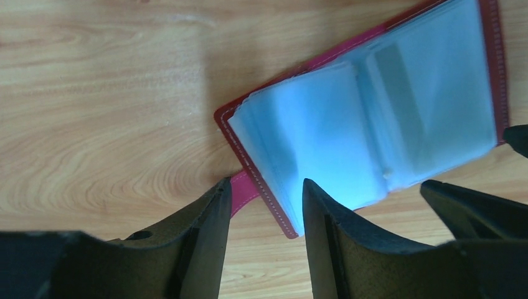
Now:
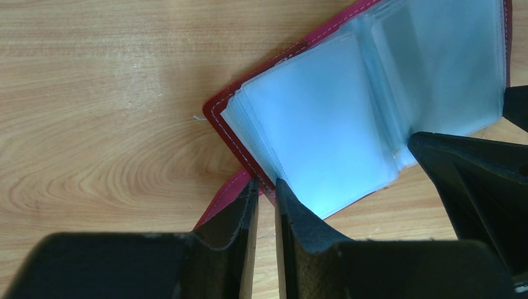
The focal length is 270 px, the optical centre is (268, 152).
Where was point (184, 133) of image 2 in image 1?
[211, 144]
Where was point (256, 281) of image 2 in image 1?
[281, 275]
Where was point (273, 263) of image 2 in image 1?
[300, 258]
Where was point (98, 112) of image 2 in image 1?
[144, 130]
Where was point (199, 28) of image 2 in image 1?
[217, 58]
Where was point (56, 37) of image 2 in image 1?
[114, 76]
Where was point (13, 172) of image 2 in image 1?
[88, 179]
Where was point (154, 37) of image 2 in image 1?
[182, 68]
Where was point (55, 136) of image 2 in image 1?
[115, 150]
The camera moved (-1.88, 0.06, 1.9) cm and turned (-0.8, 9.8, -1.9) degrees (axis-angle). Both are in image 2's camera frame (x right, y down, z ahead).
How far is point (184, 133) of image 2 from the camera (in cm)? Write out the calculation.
In image 1: (211, 144)
Lens distortion: small
Without the rotation = (211, 144) rotated by (0.8, -9.8, 1.9) degrees = (161, 137)
Shift in x = 161 - 184 = -23 px
Pixels from centre = 161 - 268 = -107 px
Depth = (focal length * move right - pixels from centre * move ahead) / shift = (270 * (-1.88) - (-107) * 1.9) / (-23) = (-507.6 - (-203.3)) / (-23) = -304.3 / (-23) = 13.2 cm
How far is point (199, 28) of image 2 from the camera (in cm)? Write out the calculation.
In image 1: (217, 58)
Lens distortion: small
Without the rotation = (217, 58) rotated by (0.8, -9.8, 1.9) degrees = (170, 47)
Shift in x = 170 - 199 = -29 px
Pixels from centre = 170 - 268 = -98 px
Depth = (focal length * move right - pixels from centre * move ahead) / shift = (270 * (-1.88) - (-98) * 1.9) / (-29) = (-507.6 - (-186.2)) / (-29) = -321.4 / (-29) = 11.1 cm
